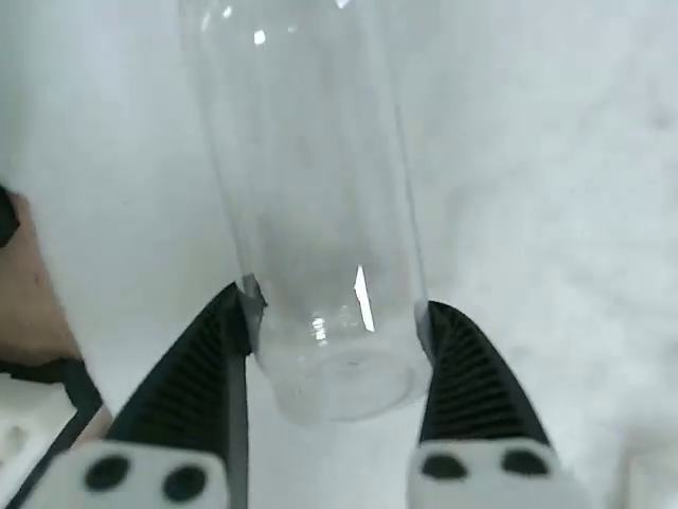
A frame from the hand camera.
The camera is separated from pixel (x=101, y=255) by 0.131m.
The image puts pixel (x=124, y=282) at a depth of 0.132m.
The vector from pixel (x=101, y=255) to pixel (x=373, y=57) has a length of 0.091m.
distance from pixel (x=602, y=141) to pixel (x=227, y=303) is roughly 0.109m
